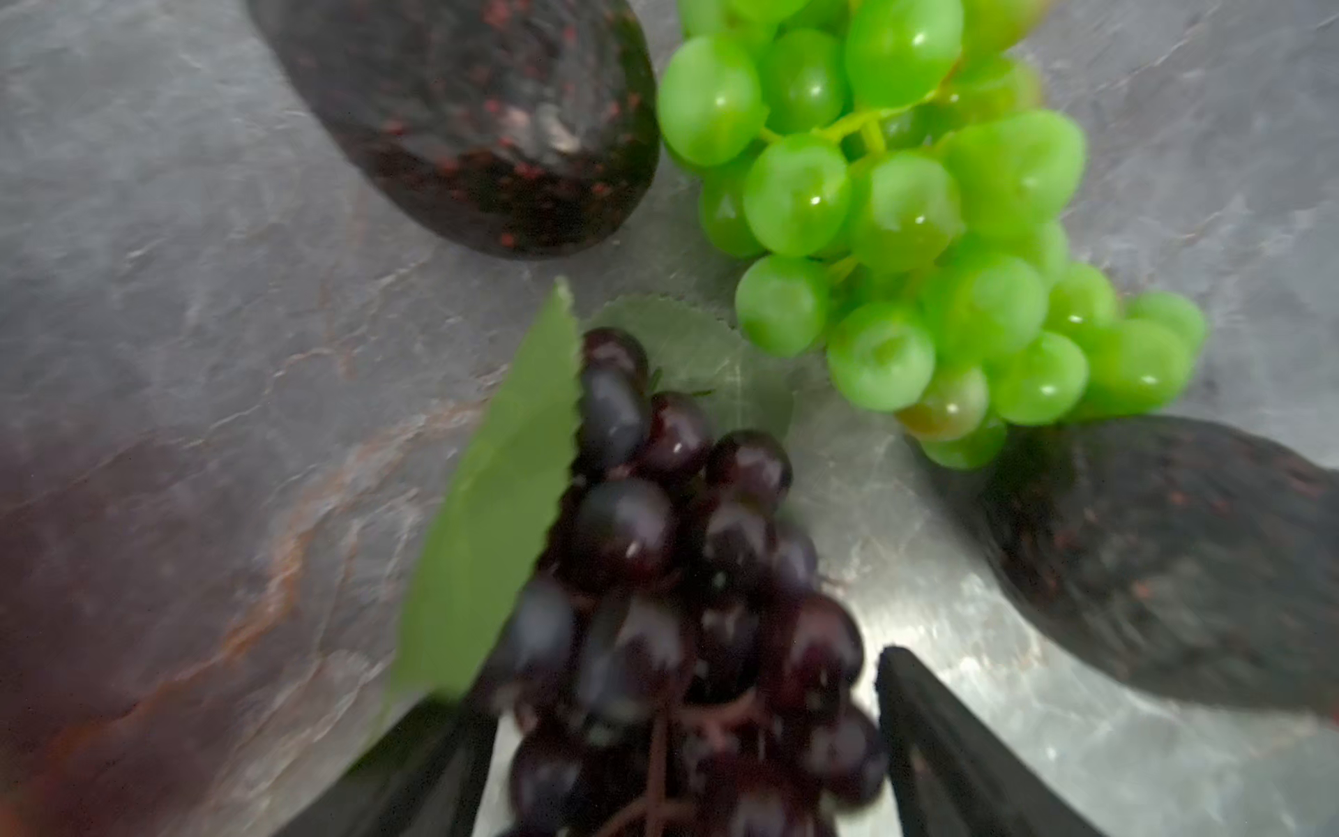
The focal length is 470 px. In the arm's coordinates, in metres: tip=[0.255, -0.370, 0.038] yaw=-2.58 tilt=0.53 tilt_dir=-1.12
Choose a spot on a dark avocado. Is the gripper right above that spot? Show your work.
Dark avocado: at (485, 106)
Going straight down, the gripper lands at: (672, 684)
Error right in the picture ~ -0.029 m
Error up in the picture ~ 0.091 m
Picture right, in the arm's axes = (cos(yaw), sin(yaw)) = (cos(-2.58), sin(-2.58)) = (-0.846, -0.533)
Picture up, in the arm's axes = (-sin(yaw), cos(yaw)) = (0.533, -0.846)
Move = error right * picture right + error up * picture up = -0.029 * (-0.846, -0.533) + 0.091 * (0.533, -0.846) = (0.073, -0.062) m
New position = tip + move = (0.255, -0.370) + (0.073, -0.062) = (0.328, -0.432) m
Distance to move = sqrt(0.073**2 + (-0.062)**2) = 0.096 m
Lined up (within 0.02 m)? 0.096 >= 0.02, so no
